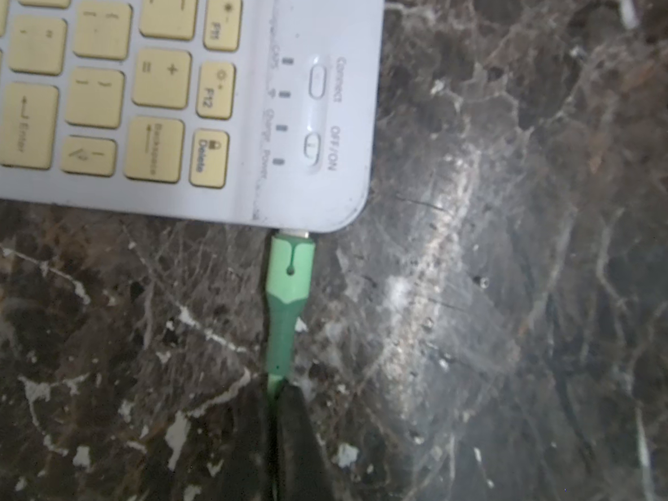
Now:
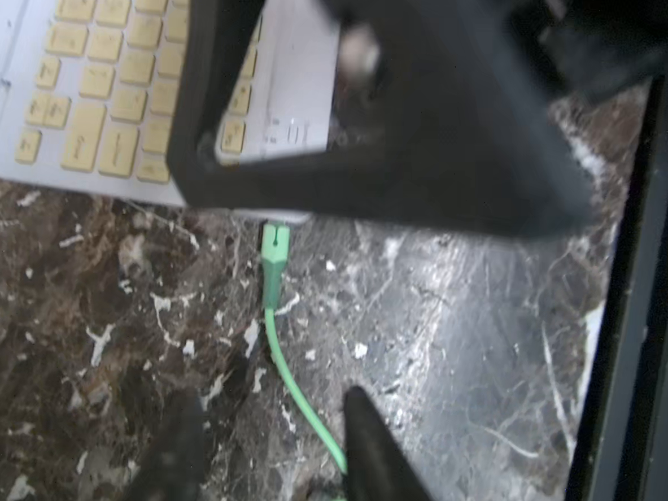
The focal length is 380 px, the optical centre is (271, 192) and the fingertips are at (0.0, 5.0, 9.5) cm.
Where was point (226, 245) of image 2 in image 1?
[132, 296]
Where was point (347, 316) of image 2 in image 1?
[326, 403]
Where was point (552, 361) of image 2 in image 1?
[651, 462]
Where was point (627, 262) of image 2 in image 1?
out of view
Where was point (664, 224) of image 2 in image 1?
out of view
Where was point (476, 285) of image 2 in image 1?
[533, 347]
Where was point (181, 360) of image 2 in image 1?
[71, 476]
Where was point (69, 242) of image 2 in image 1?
out of view
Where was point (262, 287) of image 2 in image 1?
[191, 361]
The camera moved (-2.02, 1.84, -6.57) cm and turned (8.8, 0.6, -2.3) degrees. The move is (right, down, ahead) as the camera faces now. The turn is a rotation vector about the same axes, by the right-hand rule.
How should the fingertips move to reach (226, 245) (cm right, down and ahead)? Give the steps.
In image 1: (132, 296)
Lens distortion: small
With the camera's turn undone = (132, 296) rotated by (-8.8, -0.6, 2.3) degrees = (114, 356)
Parallax in x = 114 - 226 = -112 px
Pixels from centre = 114 - 271 = -157 px
Depth = (focal length · move right - pixels from centre · move ahead) / parallax = (380 · (-2.02) - (-157) · (-6.57)) / (-112) = (-767.6 - 1031.49) / (-112) = -1799.09 / (-112) = 16.1 cm
Right of the camera = (x - centre x) · depth / focal length = (226 - 271) · 16.1 / 380 = -1.9 cm
Down from the camera = (y - centre y) · depth / focal length = (245 - 192) · 16.1 / 380 = 2.2 cm
Offset = (right, down, depth) - fingertips = (-1.9, 2.2, 16.1) - (0.0, 5.0, 9.5) = (-1.9, -2.8, 6.6) cm
Between the fingers? no
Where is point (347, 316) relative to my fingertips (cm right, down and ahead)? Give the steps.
In image 1: (326, 403)
Lens distortion: small
With the camera's turn undone = (326, 403) rotated by (-8.8, -0.6, 2.3) degrees = (317, 489)
Parallax in y = 489 - 316 = 173 px
Pixels from centre = 489 - 192 = 297 px
Depth = (focal length · move down - pixels from centre · move ahead) / parallax = (380 · 1.84 - 297 · (-6.57)) / 173 = (699.2 - (-1951.29)) / 173 = 2650.49 / 173 = 15.3 cm
Right of the camera ≈ 3.1 cm
Down from the camera ≈ 4.7 cm
Offset = (right, down, depth) - fingertips = (3.1, 4.7, 15.3) - (0.0, 5.0, 9.5) = (3.1, -0.3, 5.8) cm
Between the fingers? no
